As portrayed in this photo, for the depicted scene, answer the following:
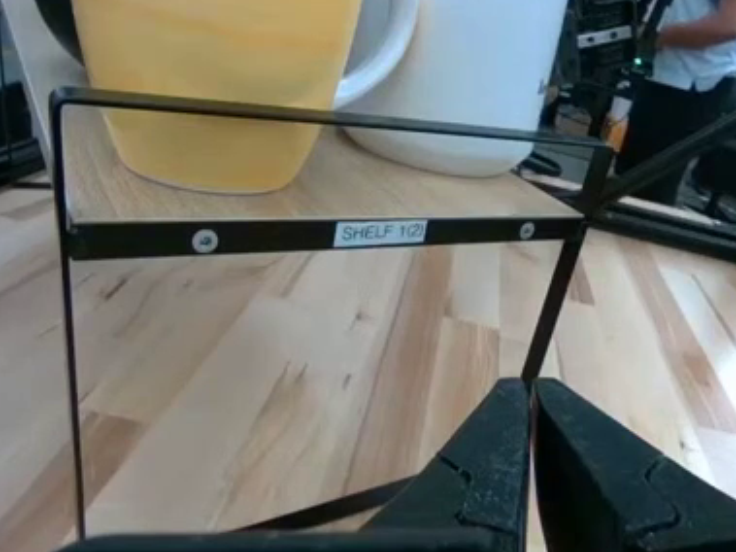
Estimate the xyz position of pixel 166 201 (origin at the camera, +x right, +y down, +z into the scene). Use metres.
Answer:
(-0.062, -0.023, 0.210)

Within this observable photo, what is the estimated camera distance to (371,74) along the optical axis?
264 millimetres

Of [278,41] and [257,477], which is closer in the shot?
[278,41]

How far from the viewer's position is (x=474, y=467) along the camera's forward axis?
70 millimetres

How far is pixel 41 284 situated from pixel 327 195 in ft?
0.982

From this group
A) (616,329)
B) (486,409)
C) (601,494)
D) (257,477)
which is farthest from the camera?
(616,329)

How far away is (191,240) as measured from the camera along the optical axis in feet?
0.683

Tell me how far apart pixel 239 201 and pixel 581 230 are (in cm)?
16.1

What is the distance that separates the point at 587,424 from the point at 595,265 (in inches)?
24.37

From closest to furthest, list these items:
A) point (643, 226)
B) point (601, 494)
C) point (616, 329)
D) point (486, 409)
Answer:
point (601, 494)
point (486, 409)
point (616, 329)
point (643, 226)

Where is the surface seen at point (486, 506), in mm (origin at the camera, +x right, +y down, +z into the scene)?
(12, 23, 61)

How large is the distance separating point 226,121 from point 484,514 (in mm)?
174

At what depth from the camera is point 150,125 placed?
205 millimetres

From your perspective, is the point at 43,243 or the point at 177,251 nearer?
the point at 177,251

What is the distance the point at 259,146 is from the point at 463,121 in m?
0.102

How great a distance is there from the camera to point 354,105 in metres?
0.283

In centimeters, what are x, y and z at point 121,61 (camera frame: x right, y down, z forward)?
(-7.3, -6.4, 20.5)

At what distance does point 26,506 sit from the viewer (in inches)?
11.63

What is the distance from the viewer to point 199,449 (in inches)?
13.54

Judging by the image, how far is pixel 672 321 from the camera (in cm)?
56.1

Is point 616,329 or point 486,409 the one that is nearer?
point 486,409

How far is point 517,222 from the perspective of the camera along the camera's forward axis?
0.881ft

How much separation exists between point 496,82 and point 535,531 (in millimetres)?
230
